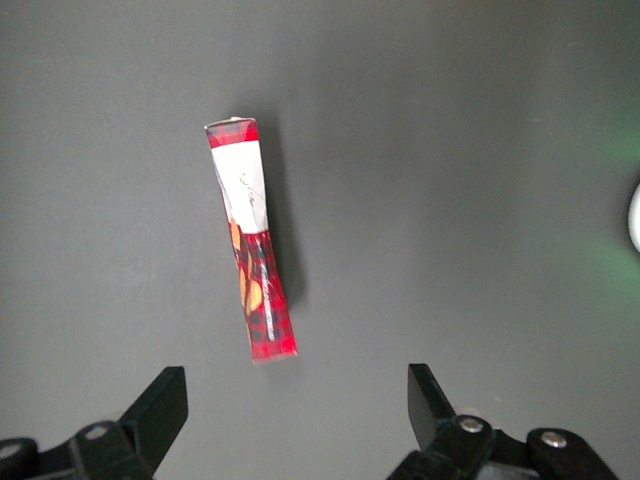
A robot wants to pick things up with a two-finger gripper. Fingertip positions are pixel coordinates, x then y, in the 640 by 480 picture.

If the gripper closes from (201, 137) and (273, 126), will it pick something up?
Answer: No

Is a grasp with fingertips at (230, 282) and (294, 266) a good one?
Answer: Yes

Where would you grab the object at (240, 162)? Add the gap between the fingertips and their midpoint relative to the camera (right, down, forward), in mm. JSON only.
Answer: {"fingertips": [[233, 246], [282, 237]], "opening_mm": 43, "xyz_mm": [-58, -3, 347]}

